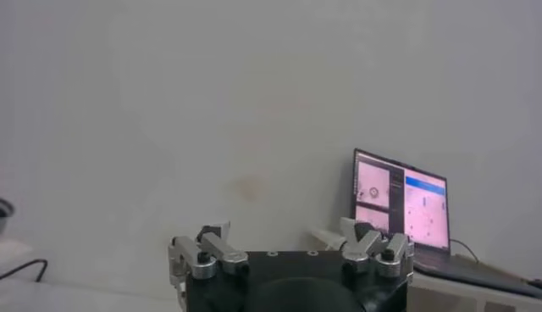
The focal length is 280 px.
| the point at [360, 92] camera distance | 87.9 cm. |
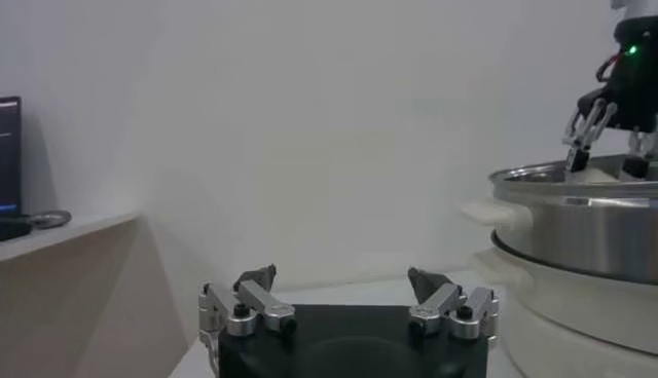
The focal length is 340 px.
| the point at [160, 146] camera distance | 69.4 cm. |
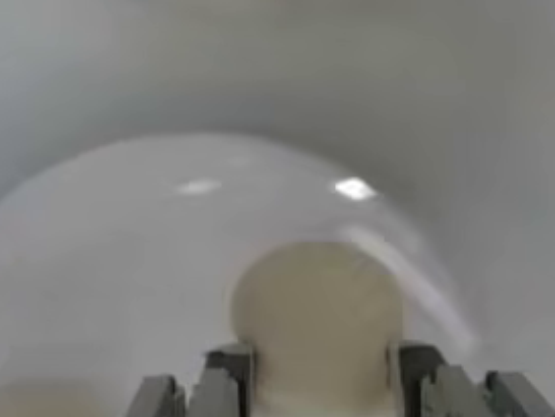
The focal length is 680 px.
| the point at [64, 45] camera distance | 34.3 cm. |
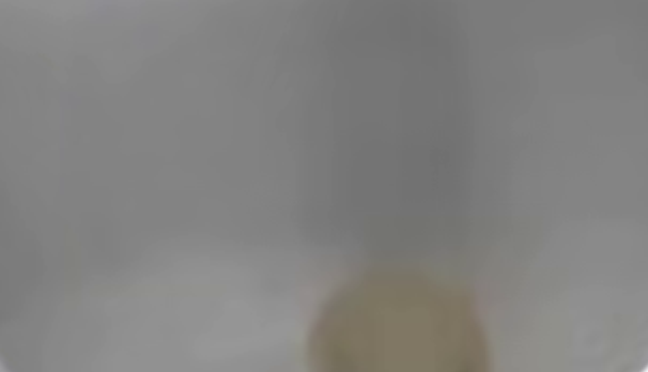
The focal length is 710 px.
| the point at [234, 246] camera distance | 25.9 cm. |
